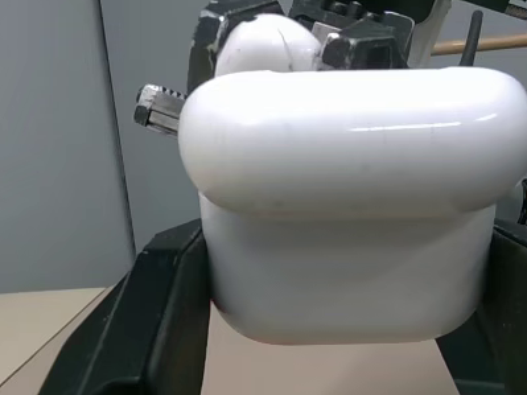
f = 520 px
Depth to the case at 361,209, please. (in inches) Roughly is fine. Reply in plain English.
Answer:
Measured from the camera, the case at 361,209 is 3 in away.
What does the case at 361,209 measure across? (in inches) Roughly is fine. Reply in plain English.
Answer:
In reality, the case at 361,209 is 2 in wide.
